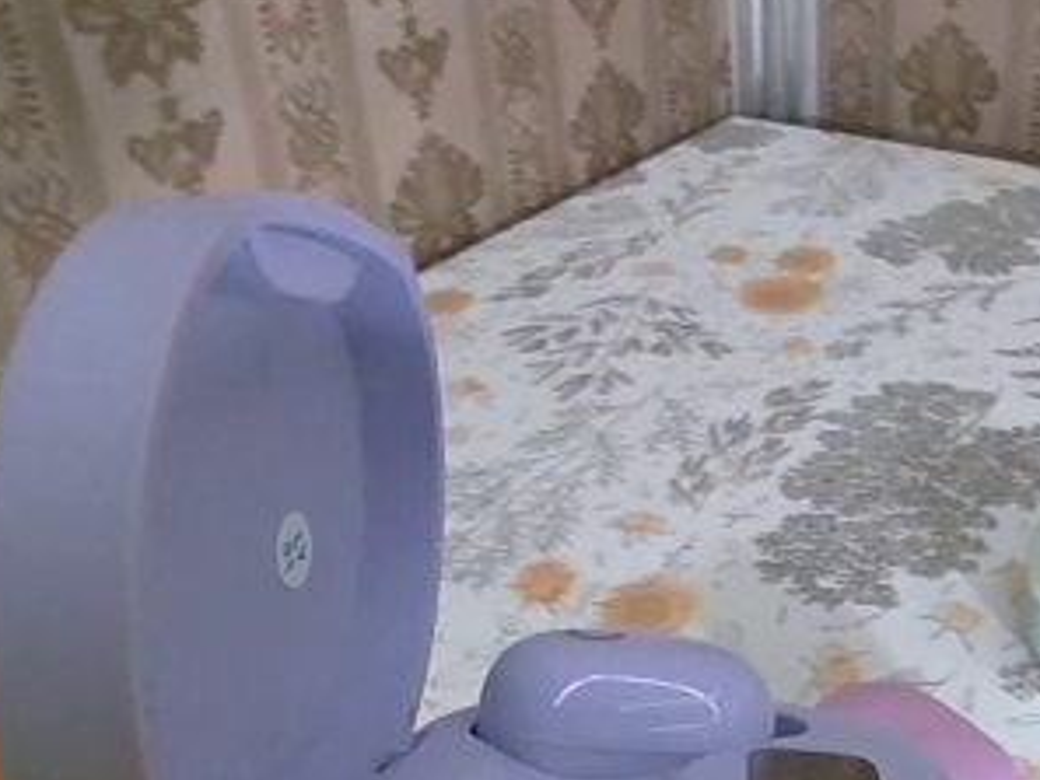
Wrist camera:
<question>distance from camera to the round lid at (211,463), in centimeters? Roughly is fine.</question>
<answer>8 cm.</answer>
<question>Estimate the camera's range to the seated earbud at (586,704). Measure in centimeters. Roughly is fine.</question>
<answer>9 cm.</answer>
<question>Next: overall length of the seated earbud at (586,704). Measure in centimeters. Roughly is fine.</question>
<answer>2 cm.</answer>
